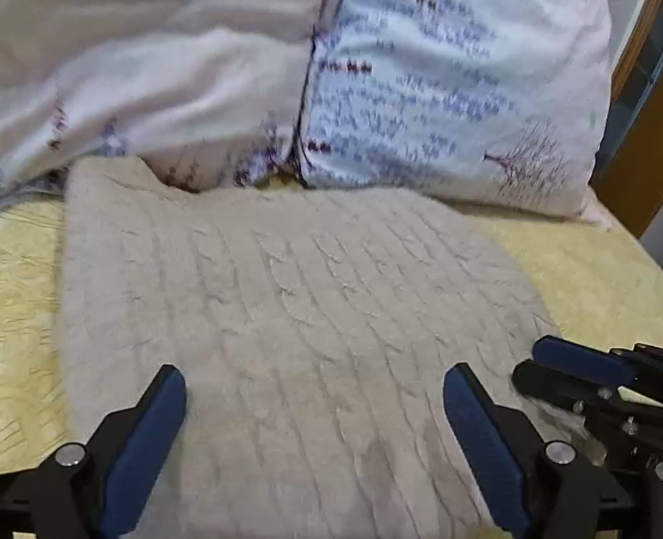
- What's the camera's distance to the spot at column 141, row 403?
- Approximately 91 millimetres.
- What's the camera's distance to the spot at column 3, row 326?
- Approximately 160 millimetres.
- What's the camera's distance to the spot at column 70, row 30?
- Approximately 171 millimetres.
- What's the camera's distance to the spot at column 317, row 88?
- Approximately 297 millimetres.
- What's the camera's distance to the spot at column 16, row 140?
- Approximately 184 millimetres.
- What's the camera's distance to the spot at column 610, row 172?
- Approximately 1481 millimetres.
